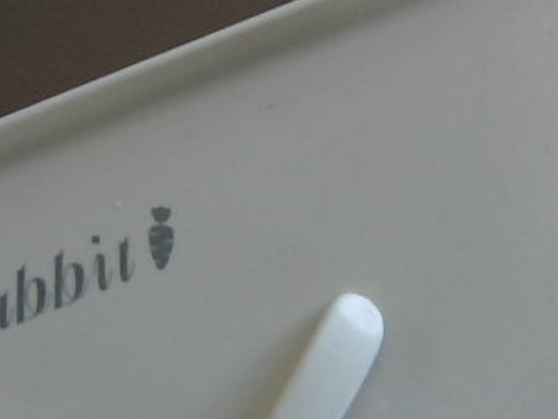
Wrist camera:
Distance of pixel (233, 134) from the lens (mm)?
About 214 mm.
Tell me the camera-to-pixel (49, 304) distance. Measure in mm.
About 218 mm.
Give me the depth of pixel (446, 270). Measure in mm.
About 217 mm.
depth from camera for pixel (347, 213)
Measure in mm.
About 216 mm.
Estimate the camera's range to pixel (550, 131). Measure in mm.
About 213 mm.
